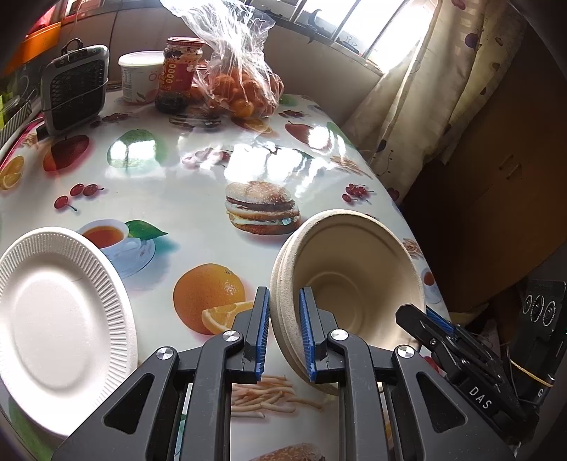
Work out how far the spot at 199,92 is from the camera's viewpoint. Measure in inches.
About 12.2 inches from the camera.
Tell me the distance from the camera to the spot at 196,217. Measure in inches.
Its depth is about 8.3 inches.
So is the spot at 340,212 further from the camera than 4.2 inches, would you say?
Yes
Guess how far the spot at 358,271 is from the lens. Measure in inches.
7.1 inches or so.
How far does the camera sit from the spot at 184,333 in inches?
Roughly 5.9 inches.
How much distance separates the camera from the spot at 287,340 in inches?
I'd estimate 3.9 inches.
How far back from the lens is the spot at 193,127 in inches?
I'd estimate 11.4 inches.
